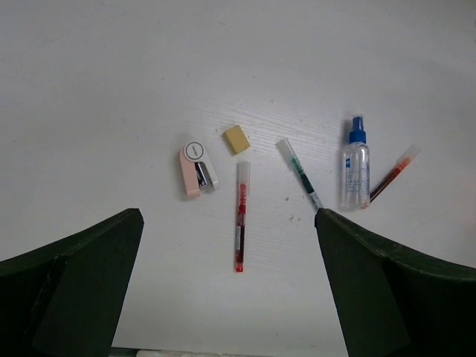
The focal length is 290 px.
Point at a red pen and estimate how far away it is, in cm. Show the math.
Location: (243, 166)
Edges: (240, 271), (244, 161)
Size in pixels = √((244 - 240)² + (271 - 161)²) = 110 px
Physical size ≈ 14.0 cm
Distance = focal length · physical size / size in pixels = 290 · 14.0 / 110 = 36.9 cm
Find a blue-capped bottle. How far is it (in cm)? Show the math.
Location: (355, 154)
Edges: (355, 117), (355, 208)
Size in pixels = 208 - 117 = 91 px
Physical size ≈ 12.9 cm
Distance = focal length · physical size / size in pixels = 290 · 12.9 / 91 = 41.1 cm
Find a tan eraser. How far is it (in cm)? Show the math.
Location: (235, 137)
Edges: (230, 128), (243, 151)
Size in pixels = √((243 - 230)² + (151 - 128)²) = 26 px
Physical size ≈ 3.3 cm
Distance = focal length · physical size / size in pixels = 290 · 3.3 / 26 = 36.8 cm
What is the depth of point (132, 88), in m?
0.352
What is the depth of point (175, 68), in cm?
36.8
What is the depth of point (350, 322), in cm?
10.7
